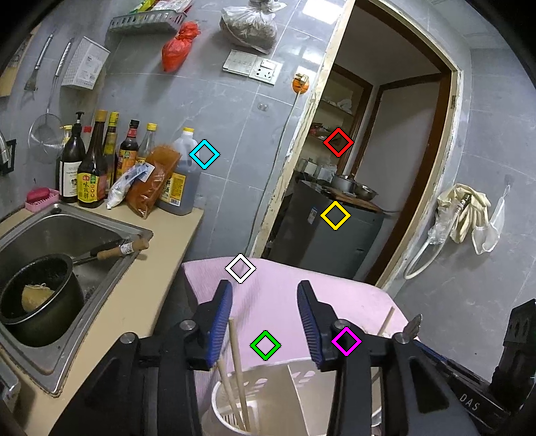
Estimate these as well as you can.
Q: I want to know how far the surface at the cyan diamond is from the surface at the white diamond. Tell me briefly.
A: 39.6 cm or so.
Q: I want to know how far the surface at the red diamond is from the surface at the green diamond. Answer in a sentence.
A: The distance is about 204.4 cm.
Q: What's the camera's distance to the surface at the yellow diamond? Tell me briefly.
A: Looks like 113.1 cm.
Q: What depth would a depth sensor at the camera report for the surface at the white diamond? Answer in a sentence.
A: I'd say 40.7 cm.
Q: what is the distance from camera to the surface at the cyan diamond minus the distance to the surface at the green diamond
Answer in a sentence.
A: The surface at the cyan diamond is 30.5 cm farther back.
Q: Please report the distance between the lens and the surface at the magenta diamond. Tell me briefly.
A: 6.6 cm from the camera.
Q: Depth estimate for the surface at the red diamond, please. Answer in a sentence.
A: I'd say 184.8 cm.
